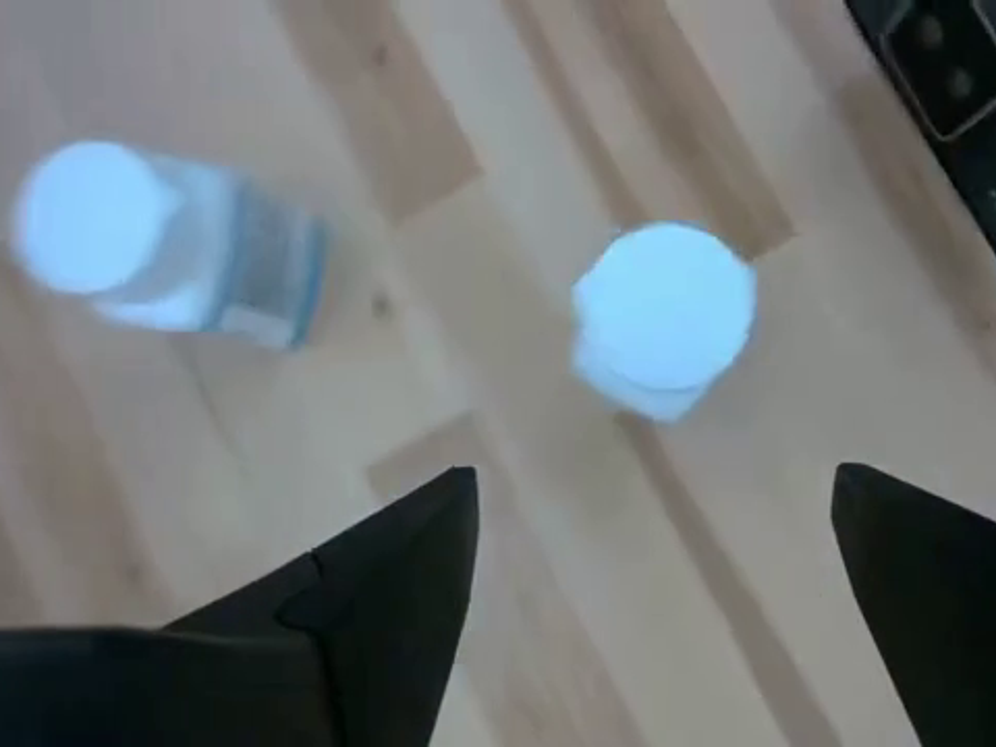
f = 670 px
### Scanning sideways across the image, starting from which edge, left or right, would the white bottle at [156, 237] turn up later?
Right.

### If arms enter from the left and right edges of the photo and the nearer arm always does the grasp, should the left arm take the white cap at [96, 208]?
Yes.

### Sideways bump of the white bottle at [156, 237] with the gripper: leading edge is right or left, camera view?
Left.

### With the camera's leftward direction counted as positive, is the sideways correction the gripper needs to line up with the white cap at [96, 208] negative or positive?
Positive.

